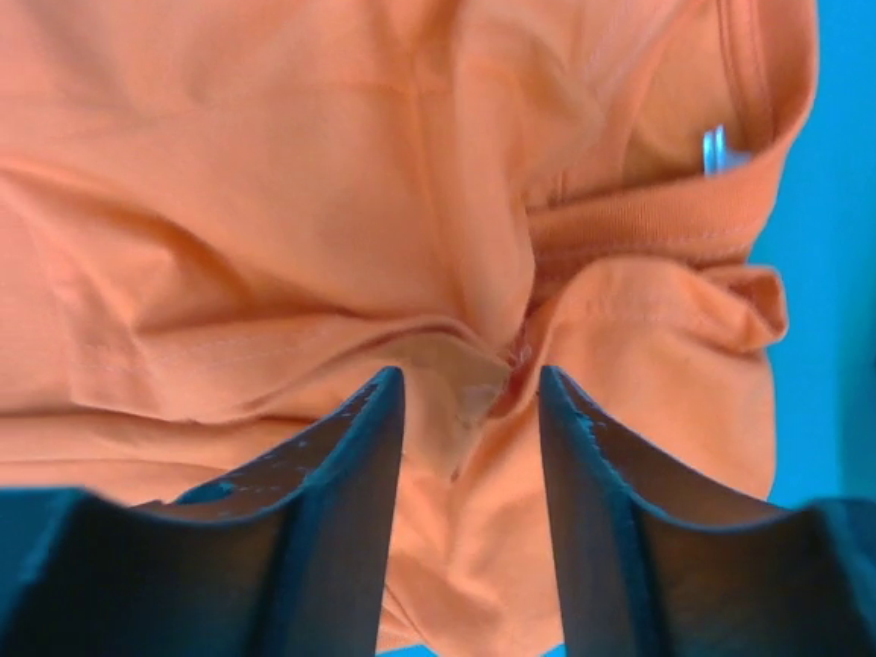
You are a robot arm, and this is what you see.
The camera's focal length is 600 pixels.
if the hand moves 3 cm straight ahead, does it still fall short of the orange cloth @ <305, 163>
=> yes
